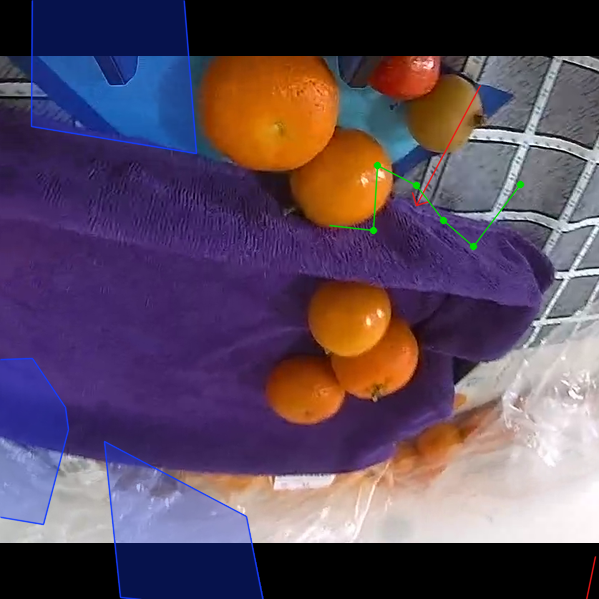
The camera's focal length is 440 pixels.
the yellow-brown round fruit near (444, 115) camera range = 12.1 cm
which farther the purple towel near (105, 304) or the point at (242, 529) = the point at (242, 529)
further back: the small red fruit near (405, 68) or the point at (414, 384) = the point at (414, 384)
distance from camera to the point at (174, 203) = 12.1 cm
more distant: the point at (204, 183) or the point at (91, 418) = the point at (91, 418)
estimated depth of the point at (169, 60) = 11.1 cm
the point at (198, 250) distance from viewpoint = 12.1 cm
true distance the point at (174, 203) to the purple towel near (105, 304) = 8.4 cm
